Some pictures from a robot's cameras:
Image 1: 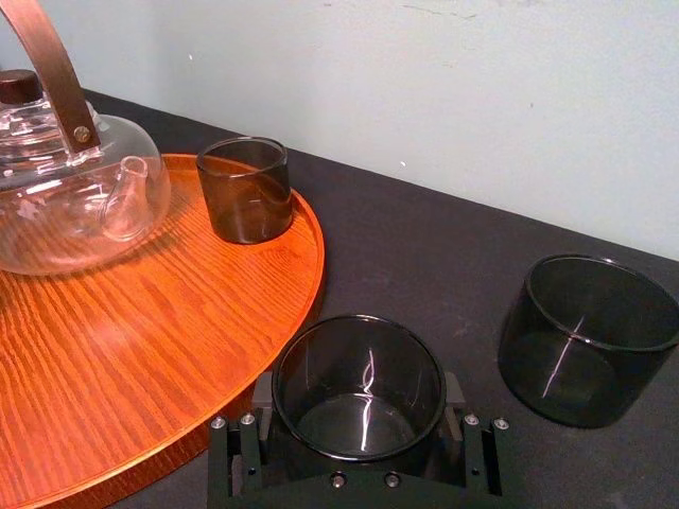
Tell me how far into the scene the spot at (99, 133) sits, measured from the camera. The camera is 28.6cm from the spot at (99, 133).
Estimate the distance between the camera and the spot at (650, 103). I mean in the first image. The depth is 28.2cm.
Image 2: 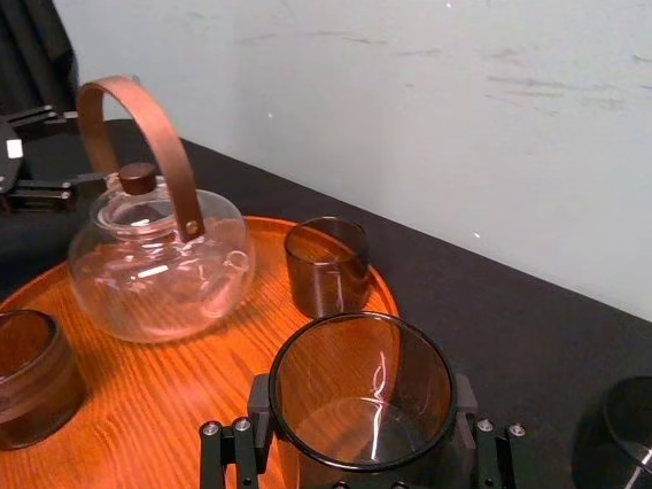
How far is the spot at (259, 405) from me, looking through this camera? Looks like 16.0cm.
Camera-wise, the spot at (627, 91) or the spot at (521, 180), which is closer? The spot at (627, 91) is closer to the camera.
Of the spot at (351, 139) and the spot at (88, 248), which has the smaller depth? The closer one is the spot at (88, 248).
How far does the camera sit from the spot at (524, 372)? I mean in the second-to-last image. That's 20.5cm.
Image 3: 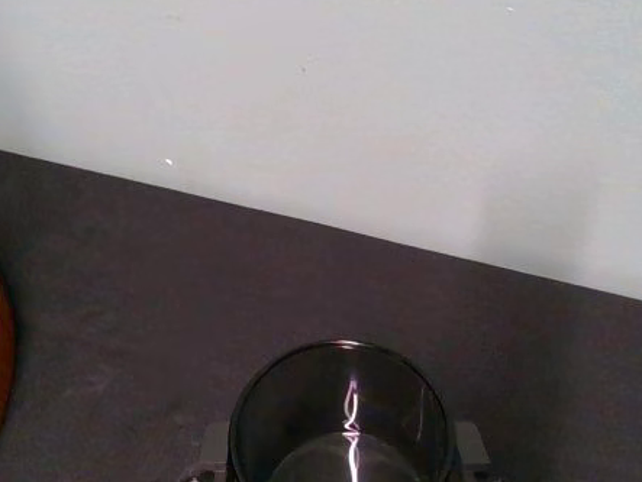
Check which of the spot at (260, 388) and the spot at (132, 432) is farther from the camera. The spot at (132, 432) is farther.
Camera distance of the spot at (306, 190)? The spot at (306, 190) sits about 33.4cm away.
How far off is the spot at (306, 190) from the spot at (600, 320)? 17.0cm
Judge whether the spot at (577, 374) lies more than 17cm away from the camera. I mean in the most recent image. yep
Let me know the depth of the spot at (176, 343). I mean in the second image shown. I'd say 35.6cm.
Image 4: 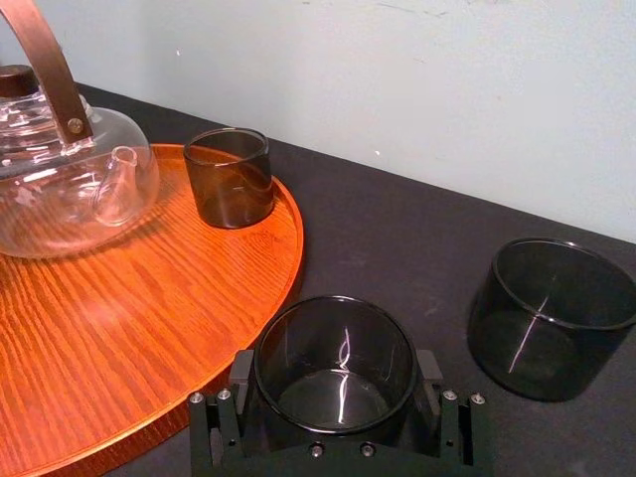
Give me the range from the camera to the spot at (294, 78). That's 42.4cm.
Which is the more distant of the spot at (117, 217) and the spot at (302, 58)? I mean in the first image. It would be the spot at (302, 58).
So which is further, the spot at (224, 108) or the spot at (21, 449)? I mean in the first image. The spot at (224, 108), by depth.
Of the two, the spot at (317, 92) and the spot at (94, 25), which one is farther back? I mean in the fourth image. The farther one is the spot at (94, 25).
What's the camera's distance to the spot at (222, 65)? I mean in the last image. The depth is 47.3cm.
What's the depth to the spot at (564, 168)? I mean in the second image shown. 36.0cm, roughly.
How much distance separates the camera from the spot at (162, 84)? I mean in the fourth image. Depth: 55.7cm.
